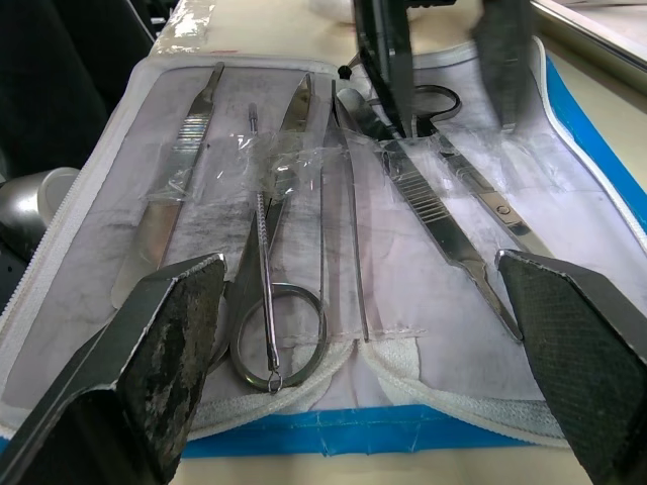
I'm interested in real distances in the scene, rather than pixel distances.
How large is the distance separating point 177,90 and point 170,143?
4.2cm

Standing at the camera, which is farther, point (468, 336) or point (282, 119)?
point (282, 119)

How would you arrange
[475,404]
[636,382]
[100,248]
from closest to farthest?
[636,382] → [475,404] → [100,248]

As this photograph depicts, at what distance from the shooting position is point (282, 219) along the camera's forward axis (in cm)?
11.7

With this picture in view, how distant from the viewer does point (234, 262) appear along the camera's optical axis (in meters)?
0.107

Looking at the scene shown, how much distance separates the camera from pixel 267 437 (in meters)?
0.080

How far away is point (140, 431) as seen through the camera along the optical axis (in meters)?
0.058

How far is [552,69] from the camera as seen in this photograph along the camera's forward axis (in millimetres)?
165

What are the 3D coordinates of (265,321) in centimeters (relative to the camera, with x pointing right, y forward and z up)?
(-1.4, 9.5, -2.0)

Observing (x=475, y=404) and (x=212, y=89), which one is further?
(x=212, y=89)

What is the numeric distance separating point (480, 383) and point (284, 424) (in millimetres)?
42

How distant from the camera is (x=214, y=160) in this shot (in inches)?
5.30

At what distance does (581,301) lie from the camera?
6.8 cm

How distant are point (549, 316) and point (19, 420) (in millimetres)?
107

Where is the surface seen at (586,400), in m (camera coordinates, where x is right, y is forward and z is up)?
(0.045, 0.066, -0.027)

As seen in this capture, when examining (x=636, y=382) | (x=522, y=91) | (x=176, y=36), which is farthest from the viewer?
(x=176, y=36)

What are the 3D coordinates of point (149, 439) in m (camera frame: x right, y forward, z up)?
(-0.026, 0.060, -0.030)

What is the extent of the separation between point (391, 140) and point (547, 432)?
9.6 centimetres

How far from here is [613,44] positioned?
0.174 meters

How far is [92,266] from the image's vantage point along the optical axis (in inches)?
4.18

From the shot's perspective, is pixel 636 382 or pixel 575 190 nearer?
pixel 636 382

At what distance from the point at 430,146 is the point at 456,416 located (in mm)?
89

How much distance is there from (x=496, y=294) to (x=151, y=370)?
0.258 feet
